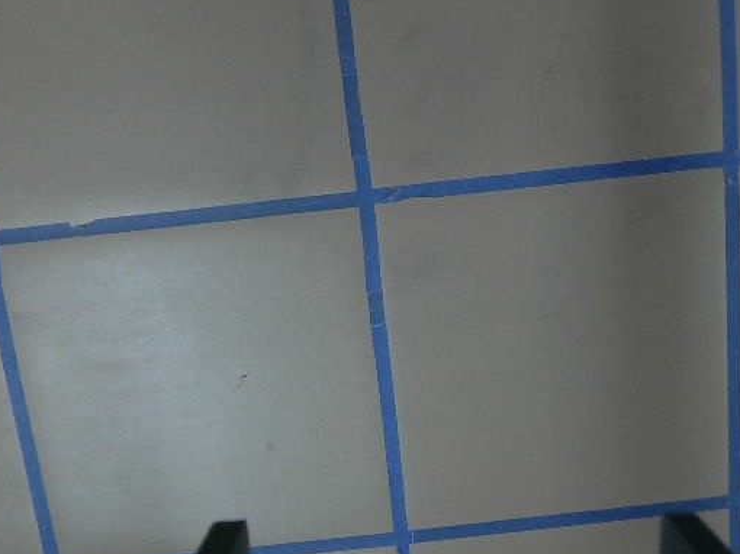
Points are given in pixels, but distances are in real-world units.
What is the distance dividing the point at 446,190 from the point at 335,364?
0.452ft

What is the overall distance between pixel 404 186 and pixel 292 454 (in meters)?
0.20

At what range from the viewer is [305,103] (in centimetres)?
43.2

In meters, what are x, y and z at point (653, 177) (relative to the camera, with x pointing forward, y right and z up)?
(0.433, 0.185, 0.065)

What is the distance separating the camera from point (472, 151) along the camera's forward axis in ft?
1.42

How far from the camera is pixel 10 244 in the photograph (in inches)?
17.69

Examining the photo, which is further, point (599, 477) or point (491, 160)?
point (599, 477)

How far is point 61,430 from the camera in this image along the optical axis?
46.8 cm

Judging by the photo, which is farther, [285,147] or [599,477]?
[599,477]

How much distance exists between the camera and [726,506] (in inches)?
18.38

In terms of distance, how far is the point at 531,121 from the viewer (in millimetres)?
430

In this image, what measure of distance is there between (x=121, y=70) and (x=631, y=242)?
0.34 meters

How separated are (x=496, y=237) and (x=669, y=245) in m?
0.12

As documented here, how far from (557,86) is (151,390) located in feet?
1.10

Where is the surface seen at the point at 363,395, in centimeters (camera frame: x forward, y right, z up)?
(46.0, -0.4, -8.1)

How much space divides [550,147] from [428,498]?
0.25 metres

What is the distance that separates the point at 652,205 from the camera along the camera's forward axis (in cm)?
43.6

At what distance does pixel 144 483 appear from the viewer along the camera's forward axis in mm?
473

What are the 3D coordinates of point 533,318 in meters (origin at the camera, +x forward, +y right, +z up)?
(0.449, 0.110, -0.028)

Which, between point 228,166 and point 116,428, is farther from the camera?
point 116,428

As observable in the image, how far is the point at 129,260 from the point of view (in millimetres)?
449
